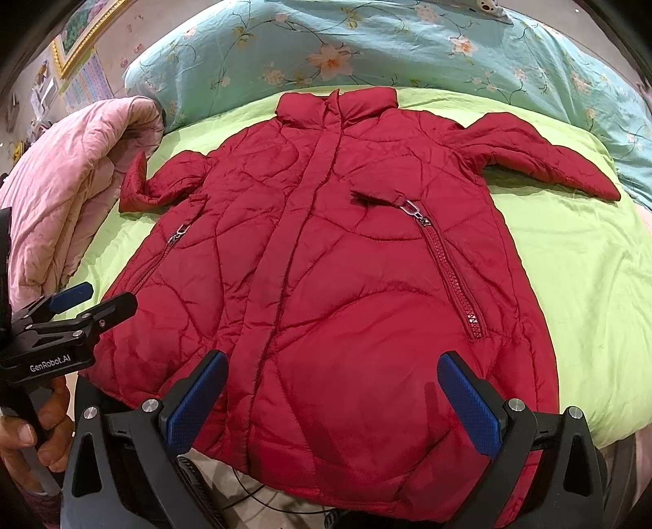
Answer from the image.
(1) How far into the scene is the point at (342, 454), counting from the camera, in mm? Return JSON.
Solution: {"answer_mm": 125}
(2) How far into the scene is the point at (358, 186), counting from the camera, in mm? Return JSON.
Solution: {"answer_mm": 266}
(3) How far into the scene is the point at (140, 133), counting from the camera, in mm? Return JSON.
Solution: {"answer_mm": 535}
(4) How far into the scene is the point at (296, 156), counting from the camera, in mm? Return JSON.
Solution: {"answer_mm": 380}
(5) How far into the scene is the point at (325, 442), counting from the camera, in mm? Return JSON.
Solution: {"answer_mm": 134}
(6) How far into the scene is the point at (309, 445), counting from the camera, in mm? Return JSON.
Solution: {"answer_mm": 139}
